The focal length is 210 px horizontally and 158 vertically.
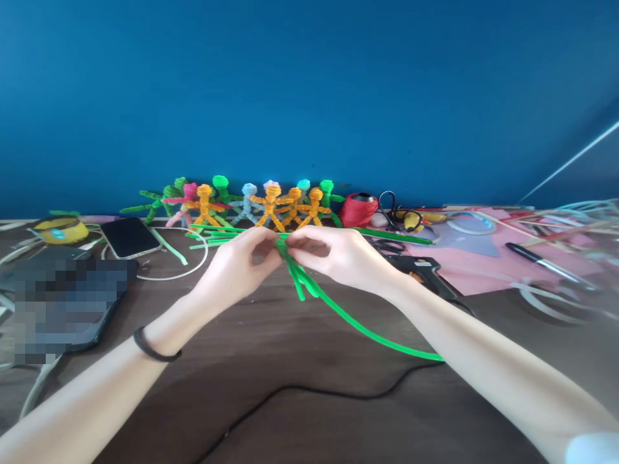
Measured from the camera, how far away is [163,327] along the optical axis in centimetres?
15.4

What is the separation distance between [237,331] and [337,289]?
0.15 m

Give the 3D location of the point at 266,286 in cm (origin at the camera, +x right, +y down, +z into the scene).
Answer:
(-6.7, 11.3, 31.2)

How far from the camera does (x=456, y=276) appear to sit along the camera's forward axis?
0.39 m

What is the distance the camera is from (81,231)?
0.33 m

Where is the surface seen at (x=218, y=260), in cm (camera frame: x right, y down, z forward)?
(-8.6, 3.7, 18.5)

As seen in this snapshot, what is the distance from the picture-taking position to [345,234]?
19.9cm

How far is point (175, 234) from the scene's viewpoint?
0.39 m

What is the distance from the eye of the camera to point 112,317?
230 millimetres

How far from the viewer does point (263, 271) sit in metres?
0.20

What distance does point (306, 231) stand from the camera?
211 millimetres

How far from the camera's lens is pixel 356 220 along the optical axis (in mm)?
455

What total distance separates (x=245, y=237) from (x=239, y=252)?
20 mm

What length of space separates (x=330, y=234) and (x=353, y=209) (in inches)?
10.16

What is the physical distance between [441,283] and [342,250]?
9.61 inches

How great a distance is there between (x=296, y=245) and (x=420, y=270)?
0.24m

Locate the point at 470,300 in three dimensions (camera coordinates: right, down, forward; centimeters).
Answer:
(24.0, 13.8, 35.3)

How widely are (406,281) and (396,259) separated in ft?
0.63
